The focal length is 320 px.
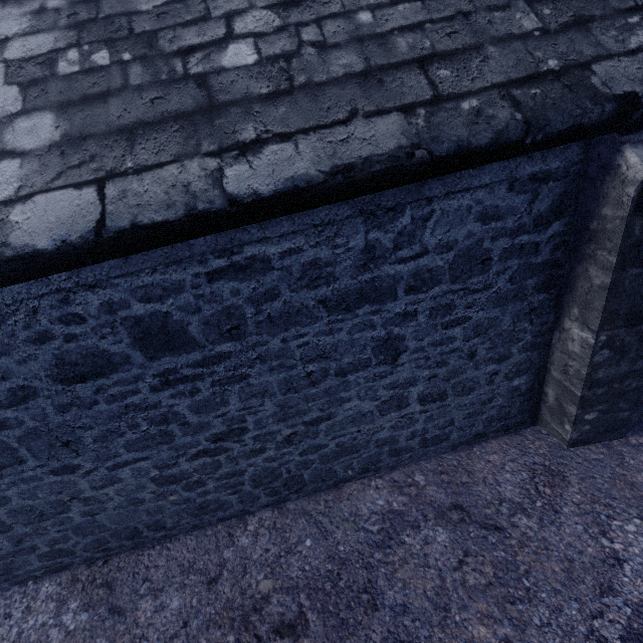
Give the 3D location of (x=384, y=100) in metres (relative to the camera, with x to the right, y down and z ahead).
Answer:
(0.37, -1.30, 1.90)

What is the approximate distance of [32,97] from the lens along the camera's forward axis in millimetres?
1979

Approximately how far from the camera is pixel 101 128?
1.90m

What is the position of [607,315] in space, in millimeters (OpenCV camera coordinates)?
(2124, -41, 2389)

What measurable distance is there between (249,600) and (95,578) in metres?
1.58

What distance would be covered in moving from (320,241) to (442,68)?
128 cm

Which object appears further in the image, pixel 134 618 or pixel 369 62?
pixel 134 618

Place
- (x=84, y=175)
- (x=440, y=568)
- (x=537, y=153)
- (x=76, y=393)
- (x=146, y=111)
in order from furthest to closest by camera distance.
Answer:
1. (x=440, y=568)
2. (x=76, y=393)
3. (x=537, y=153)
4. (x=146, y=111)
5. (x=84, y=175)

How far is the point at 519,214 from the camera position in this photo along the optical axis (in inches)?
88.4

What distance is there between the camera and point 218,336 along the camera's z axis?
2.26 m

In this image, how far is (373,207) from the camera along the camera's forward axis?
6.75ft

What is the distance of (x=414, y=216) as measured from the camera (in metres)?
2.12

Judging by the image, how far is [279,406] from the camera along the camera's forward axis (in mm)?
2656

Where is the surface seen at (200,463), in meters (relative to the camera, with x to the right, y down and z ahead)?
(-1.05, 1.24, 2.79)

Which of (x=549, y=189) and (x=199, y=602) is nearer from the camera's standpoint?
(x=549, y=189)

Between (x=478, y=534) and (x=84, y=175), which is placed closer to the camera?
(x=84, y=175)

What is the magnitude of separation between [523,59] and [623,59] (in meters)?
0.59

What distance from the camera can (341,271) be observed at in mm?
2201

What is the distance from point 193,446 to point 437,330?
2.23m

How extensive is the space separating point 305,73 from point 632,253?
244 centimetres

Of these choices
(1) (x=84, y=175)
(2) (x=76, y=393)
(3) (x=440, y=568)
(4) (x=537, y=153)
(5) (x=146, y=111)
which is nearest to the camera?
(1) (x=84, y=175)

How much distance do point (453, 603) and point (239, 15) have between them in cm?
438

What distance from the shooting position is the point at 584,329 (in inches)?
101
